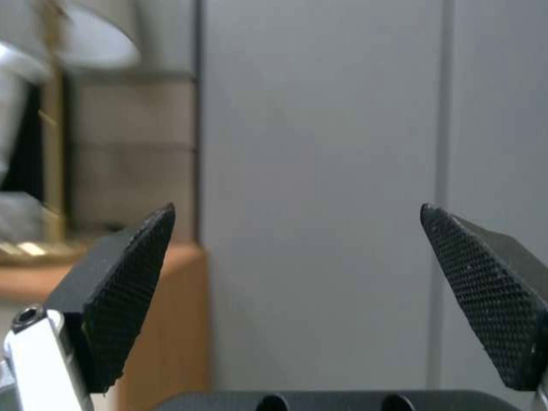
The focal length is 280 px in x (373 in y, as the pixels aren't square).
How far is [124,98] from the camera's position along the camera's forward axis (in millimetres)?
669

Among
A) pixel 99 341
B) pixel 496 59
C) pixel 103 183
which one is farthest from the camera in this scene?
pixel 103 183

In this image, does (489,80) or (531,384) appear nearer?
(531,384)

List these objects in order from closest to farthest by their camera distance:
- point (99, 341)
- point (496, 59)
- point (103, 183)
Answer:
1. point (99, 341)
2. point (496, 59)
3. point (103, 183)

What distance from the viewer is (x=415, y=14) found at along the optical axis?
21.79 inches

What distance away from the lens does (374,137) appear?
590 mm

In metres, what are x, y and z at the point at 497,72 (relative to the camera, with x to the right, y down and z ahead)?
(0.430, -0.192, 0.536)

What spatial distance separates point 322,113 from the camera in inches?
23.80

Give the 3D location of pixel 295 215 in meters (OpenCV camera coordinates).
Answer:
(0.046, 0.016, 0.637)

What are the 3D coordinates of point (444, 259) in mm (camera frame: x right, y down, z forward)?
(64, 15, 106)

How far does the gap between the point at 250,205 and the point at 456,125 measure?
447 millimetres

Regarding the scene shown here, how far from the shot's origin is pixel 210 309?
26.80 inches

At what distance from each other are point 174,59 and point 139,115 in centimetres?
13.3

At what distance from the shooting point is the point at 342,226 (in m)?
0.620

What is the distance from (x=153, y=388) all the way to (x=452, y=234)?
47.2cm

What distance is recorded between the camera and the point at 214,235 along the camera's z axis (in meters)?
0.673

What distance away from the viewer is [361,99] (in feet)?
1.928

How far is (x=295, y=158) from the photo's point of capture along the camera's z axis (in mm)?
624

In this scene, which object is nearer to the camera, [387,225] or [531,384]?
[531,384]

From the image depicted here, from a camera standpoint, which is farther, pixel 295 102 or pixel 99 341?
pixel 295 102

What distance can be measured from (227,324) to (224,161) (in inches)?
11.83

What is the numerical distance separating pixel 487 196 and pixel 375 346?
0.330m

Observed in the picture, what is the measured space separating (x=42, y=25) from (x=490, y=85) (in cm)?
90.1
